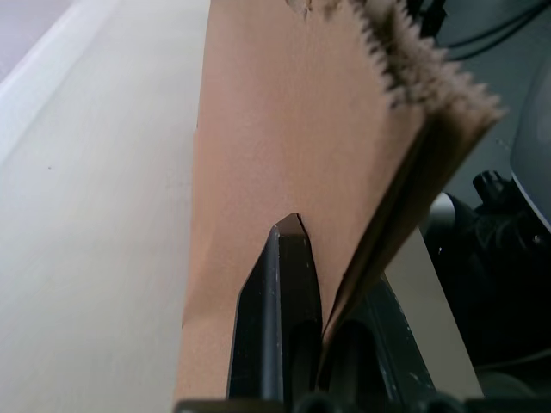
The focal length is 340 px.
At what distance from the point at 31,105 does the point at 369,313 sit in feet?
1.180

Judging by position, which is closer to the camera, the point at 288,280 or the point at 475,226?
the point at 288,280

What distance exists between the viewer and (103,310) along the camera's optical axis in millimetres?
195

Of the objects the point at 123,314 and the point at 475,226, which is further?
the point at 475,226

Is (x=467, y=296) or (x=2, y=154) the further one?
(x=467, y=296)

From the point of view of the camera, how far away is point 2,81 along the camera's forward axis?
1.063ft

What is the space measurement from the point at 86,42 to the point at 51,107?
0.128m

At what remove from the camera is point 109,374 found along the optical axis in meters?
0.173

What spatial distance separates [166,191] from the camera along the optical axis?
25.3 centimetres

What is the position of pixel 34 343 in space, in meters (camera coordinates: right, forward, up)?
(-0.130, 0.181, -0.072)

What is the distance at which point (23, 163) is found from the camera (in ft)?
0.859

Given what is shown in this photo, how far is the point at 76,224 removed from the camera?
0.231 metres

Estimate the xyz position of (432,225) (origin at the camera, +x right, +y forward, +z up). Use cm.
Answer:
(19.1, 41.3, -2.0)

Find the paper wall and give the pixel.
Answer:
(284,129)

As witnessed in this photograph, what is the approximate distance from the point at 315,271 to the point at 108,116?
0.980 feet

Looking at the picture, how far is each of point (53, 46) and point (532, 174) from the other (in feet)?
1.591

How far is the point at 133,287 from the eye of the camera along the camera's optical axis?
0.204m

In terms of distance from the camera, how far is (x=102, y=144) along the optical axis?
0.923ft
